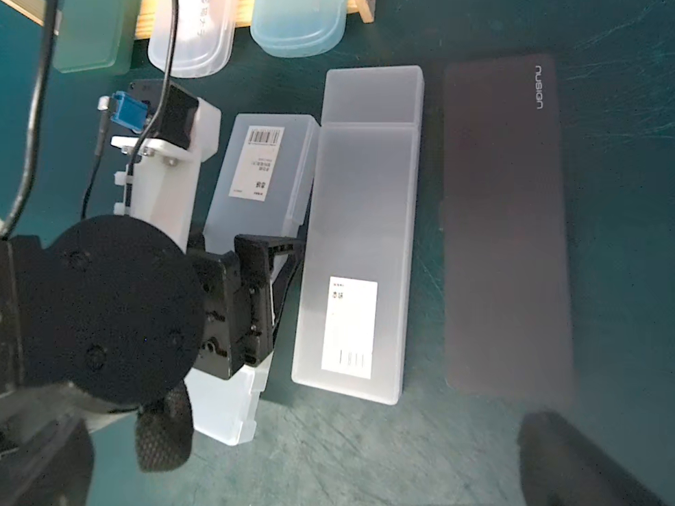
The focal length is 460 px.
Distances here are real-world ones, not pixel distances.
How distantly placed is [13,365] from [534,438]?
0.123 meters

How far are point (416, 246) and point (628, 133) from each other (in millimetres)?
146

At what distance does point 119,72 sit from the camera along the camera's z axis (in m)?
0.395

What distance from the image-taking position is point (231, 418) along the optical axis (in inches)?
11.98

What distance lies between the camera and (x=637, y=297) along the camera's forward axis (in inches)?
11.59

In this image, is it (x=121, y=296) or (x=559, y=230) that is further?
(x=559, y=230)

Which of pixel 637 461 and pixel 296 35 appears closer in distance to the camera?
pixel 637 461

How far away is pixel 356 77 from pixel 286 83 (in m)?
0.077

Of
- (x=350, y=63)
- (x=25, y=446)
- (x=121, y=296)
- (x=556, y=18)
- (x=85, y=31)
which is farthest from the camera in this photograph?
(x=85, y=31)

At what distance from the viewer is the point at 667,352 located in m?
0.288

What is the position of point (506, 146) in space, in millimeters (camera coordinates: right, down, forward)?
(107, -66, 303)

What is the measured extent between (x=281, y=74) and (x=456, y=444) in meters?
0.289

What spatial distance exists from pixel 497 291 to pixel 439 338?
48mm

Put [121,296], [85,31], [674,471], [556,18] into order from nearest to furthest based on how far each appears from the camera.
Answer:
[121,296] → [674,471] → [556,18] → [85,31]

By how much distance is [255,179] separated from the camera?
34.7 cm

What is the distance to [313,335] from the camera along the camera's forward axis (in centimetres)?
32.4

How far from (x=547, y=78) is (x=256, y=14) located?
0.706ft

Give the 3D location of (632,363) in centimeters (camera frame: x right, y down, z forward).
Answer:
(16.7, 5.6, 29.2)

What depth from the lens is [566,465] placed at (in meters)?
0.091

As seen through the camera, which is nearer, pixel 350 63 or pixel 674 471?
pixel 674 471

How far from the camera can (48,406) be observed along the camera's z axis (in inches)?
4.93

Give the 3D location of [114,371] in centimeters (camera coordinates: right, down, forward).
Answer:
(-6.6, 3.2, 13.4)

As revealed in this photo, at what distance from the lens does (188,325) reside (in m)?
0.156
